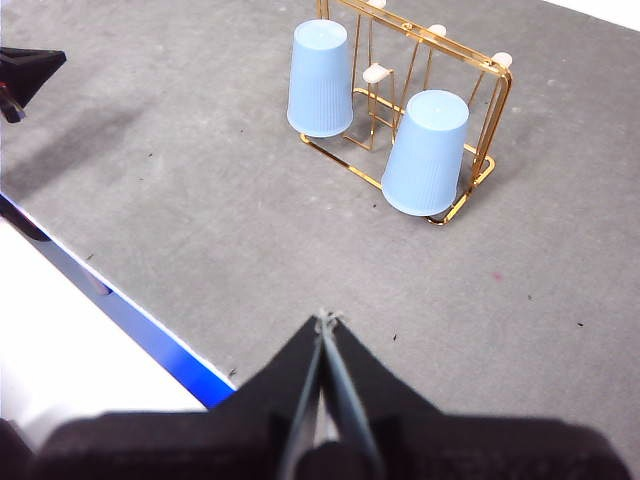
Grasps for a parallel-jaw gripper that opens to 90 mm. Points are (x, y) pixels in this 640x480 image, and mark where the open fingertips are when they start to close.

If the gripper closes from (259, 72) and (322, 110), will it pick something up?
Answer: No

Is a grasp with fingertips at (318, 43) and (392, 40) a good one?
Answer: No

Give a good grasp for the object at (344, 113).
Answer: [[282, 67], [360, 64]]

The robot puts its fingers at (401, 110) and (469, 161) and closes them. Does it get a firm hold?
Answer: Yes

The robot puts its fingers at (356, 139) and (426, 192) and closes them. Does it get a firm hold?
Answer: No

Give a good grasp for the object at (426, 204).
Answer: [[386, 133], [475, 150]]

